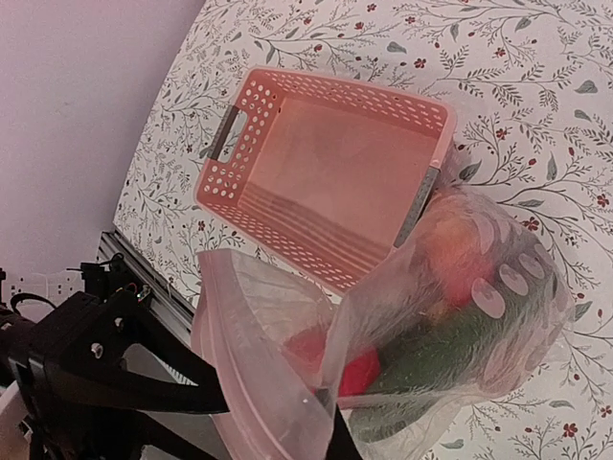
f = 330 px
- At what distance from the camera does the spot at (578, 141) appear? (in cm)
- 26.4 cm.
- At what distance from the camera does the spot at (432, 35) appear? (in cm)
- 36.5 cm.
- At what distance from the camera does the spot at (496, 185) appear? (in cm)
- 31.3 cm.
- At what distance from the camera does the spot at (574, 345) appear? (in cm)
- 24.5 cm.
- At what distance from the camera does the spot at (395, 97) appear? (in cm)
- 30.9 cm.
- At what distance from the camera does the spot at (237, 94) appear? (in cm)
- 41.6 cm.
